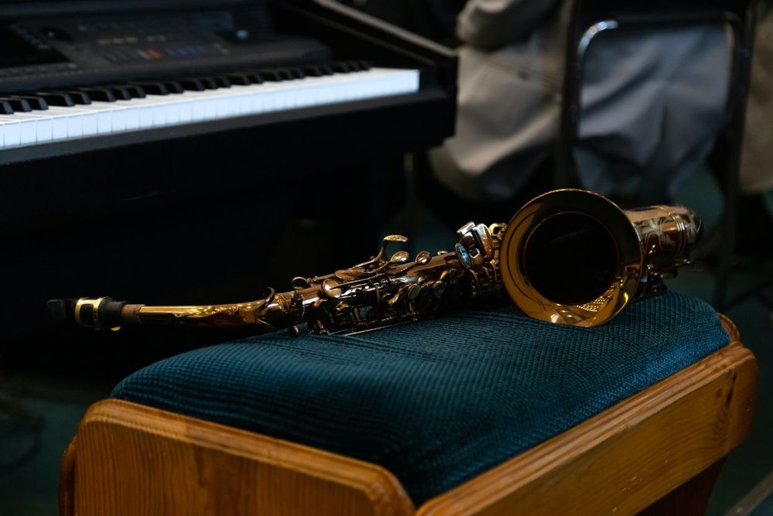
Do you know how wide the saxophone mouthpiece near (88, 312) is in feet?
Best guess: 0.1 feet.

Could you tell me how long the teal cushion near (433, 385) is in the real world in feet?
1.7 feet, roughly.

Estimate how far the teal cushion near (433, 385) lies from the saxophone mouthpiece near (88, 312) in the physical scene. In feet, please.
About 1.2 feet apart.

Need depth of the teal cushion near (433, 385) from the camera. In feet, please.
It's roughly 4.5 feet from the lens.

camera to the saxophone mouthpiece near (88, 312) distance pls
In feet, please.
The depth is 5.0 feet.

